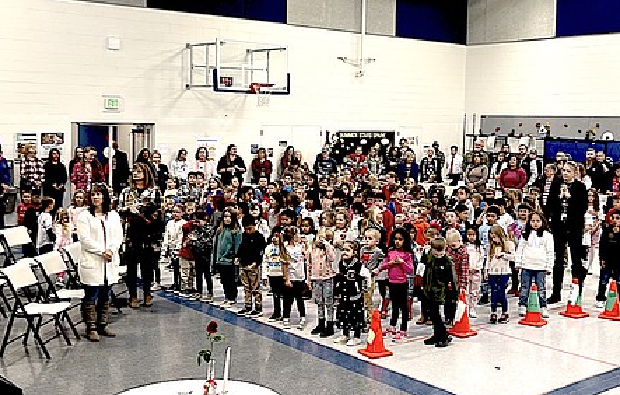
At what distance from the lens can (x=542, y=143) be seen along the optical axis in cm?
1932

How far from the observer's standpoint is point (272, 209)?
1176 centimetres

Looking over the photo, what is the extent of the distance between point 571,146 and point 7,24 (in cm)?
1238

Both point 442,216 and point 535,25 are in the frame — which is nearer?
point 442,216

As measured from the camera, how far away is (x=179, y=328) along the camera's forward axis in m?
8.53

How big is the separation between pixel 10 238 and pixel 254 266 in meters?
3.14

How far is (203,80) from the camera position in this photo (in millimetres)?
17226

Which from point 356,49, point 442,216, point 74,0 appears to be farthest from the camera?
point 356,49

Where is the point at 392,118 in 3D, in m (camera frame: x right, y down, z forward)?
(2.17, -2.08, 20.55)

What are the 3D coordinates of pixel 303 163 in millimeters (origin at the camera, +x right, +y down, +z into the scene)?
(-160, -805, 18429)

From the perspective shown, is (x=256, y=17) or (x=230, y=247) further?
(x=256, y=17)

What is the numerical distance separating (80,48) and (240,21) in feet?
12.5

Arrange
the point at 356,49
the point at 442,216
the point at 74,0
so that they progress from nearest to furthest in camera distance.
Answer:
the point at 442,216
the point at 74,0
the point at 356,49

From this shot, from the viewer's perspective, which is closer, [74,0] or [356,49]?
[74,0]

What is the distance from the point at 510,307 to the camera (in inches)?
379

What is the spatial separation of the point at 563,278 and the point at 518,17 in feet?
37.5

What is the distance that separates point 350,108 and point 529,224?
1101 centimetres

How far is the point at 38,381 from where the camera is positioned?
22.2ft

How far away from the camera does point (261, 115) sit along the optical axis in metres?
18.2

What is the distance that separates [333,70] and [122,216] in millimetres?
10644

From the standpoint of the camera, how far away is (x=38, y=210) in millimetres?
11215

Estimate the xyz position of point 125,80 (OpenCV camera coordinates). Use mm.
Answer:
(-3763, -2385, 16138)

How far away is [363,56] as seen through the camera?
64.7ft
